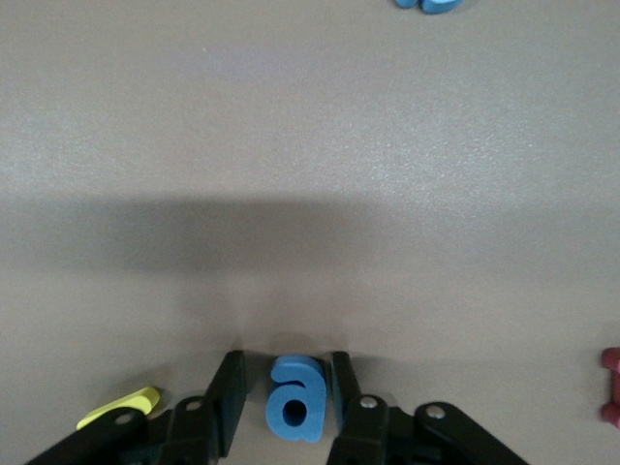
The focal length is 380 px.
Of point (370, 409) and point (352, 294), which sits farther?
point (352, 294)

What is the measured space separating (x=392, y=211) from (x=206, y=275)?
0.258 ft

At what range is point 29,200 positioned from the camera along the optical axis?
0.150m

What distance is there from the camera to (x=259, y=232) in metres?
0.149

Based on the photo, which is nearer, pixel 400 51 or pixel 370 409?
pixel 370 409

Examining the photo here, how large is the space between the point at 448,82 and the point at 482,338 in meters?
0.102

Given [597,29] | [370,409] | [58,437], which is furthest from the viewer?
[58,437]

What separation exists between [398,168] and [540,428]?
4.90 inches

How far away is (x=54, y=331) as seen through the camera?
155mm

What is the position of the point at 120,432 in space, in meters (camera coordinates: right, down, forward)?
(-0.052, 0.054, 0.101)

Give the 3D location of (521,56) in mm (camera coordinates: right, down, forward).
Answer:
(79, -67, 141)

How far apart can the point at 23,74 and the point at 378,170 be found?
0.143 meters

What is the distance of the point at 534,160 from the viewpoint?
0.474 feet

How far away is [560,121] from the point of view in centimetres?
14.3

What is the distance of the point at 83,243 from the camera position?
0.151 m

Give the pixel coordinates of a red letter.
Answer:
(612, 359)

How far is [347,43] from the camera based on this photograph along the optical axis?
141 mm

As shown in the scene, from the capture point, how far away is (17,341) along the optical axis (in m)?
0.156
